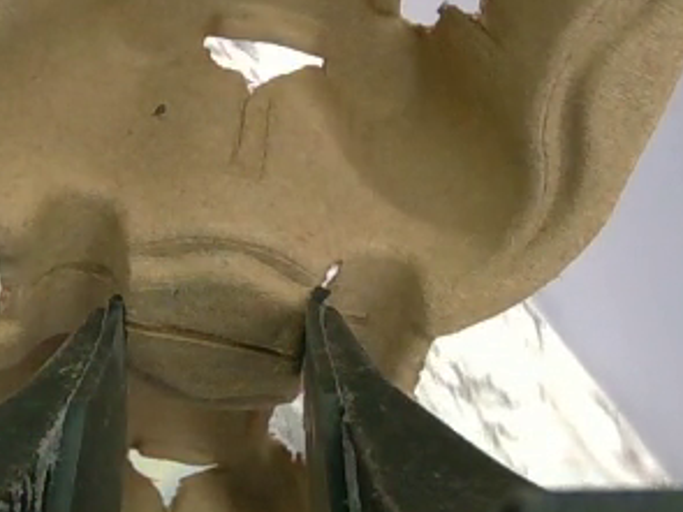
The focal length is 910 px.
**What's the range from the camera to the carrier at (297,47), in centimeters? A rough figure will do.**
16 centimeters.

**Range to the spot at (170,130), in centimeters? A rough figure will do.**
15 centimeters.

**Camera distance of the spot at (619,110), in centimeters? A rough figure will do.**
12 centimeters.

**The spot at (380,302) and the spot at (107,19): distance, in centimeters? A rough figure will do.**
6 centimeters.

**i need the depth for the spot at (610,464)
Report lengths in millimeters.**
731 millimeters.

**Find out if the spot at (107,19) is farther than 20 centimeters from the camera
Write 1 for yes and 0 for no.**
0

